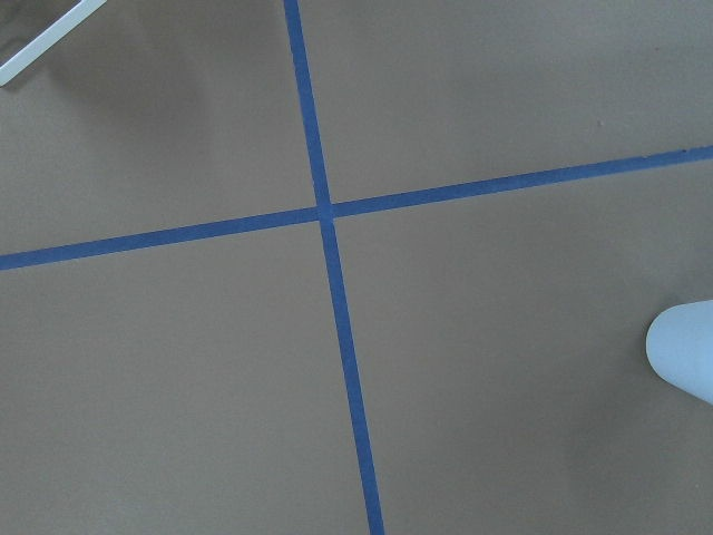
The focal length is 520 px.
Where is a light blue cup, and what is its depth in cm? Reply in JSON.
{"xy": [686, 357], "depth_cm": 31.7}
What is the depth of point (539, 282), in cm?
36.9
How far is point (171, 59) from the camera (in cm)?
35.8
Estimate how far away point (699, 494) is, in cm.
37.1
